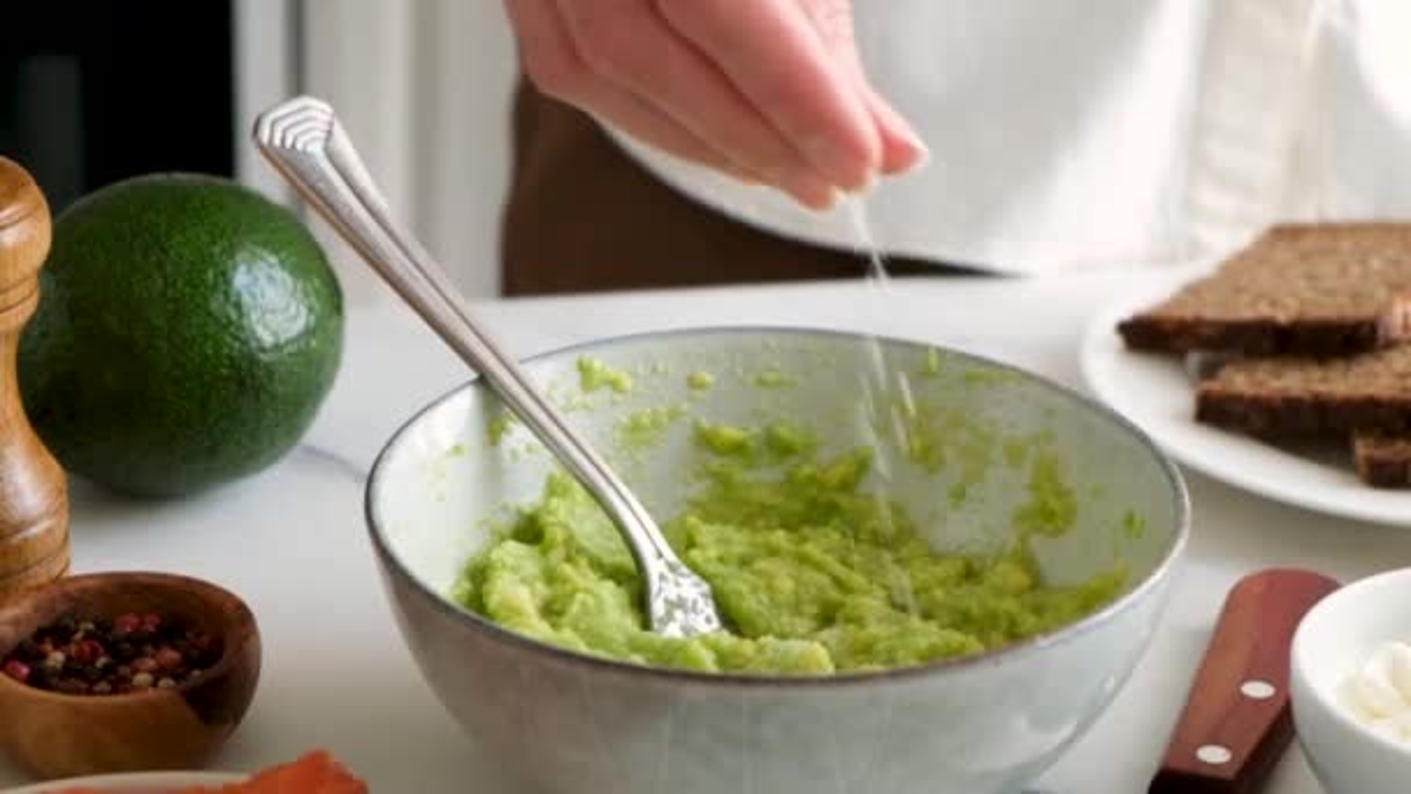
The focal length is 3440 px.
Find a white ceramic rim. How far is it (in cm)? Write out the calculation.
Position in the image: (794, 681)
Edges: (370, 528), (1184, 521)
Size in pixels = √((1184 - 370)² + (528 - 521)²) = 814 px
Actual size ≈ 16.0 cm
Distance = focal length · actual size / size in pixels = 3440 · 16.0 / 814 = 67.6 cm
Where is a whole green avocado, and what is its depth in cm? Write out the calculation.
Position in the image: (179, 335)
Edges: (63, 465), (288, 210)
Size in pixels = √((288 - 63)² + (465 - 210)²) = 340 px
Actual size ≈ 7.8 cm
Distance = focal length · actual size / size in pixels = 3440 · 7.8 / 340 = 78.9 cm
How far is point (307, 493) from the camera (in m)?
0.825
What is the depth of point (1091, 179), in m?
1.081
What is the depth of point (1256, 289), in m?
0.950
